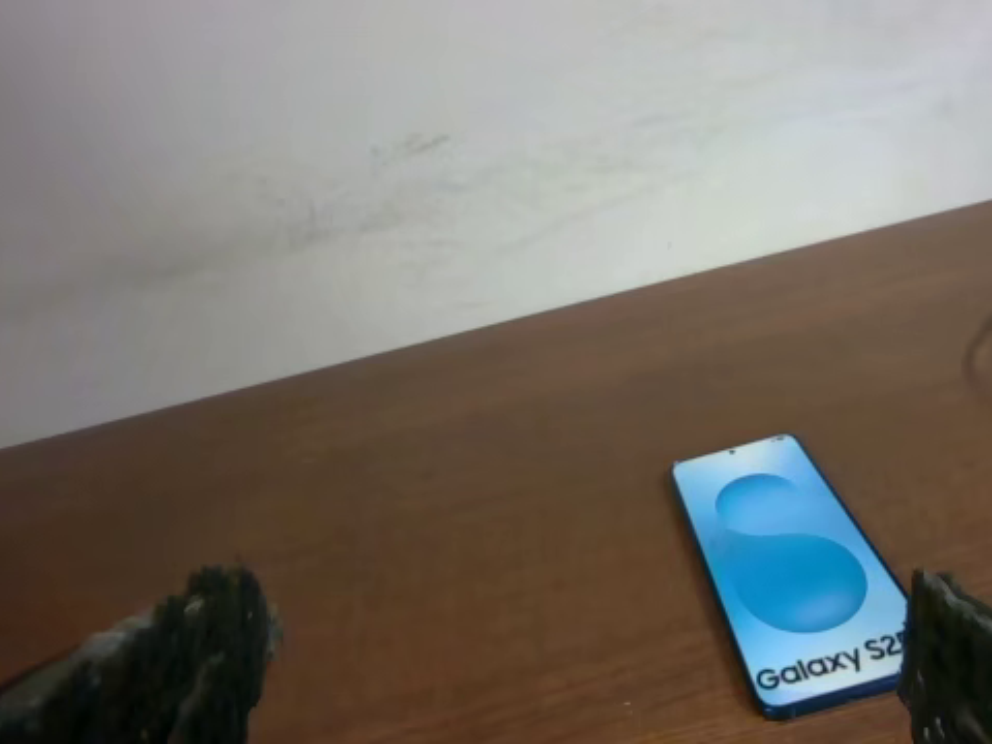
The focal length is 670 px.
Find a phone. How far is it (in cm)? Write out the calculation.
Pixel: (811, 596)
Edge pixels: (720, 599), (871, 544)
Size in the image = √((871 - 720)² + (599 - 544)²) = 161 px
Real size ≈ 7.5 cm
Depth = focal length × real size / size in the image = 670 × 7.5 / 161 = 31.2 cm
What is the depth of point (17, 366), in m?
0.597
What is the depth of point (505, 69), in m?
0.534
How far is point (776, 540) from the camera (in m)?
0.322
